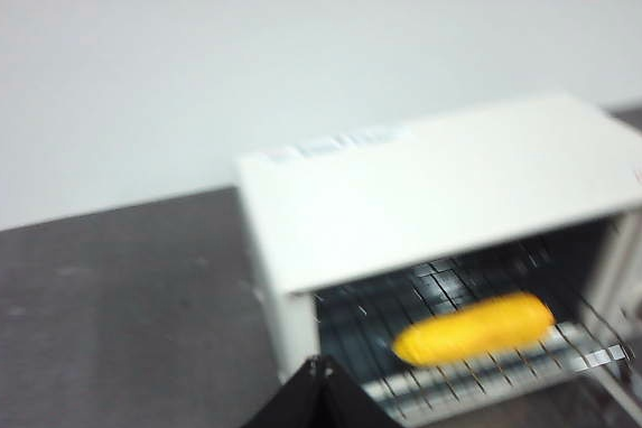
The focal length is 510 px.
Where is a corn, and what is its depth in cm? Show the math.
Location: (508, 322)
Opposite edges: (393, 346), (552, 312)
Size in the image = sqrt((552 - 393)^2 + (346 - 312)^2) = 163 px
True size: about 13.5 cm
Depth = focal length * true size / size in the image = 510 * 13.5 / 163 = 42.2 cm
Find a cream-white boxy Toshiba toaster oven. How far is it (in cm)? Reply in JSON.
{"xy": [383, 229], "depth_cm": 37.2}
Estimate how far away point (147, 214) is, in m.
0.794
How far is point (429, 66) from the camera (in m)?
0.789
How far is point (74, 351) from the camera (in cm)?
58.2
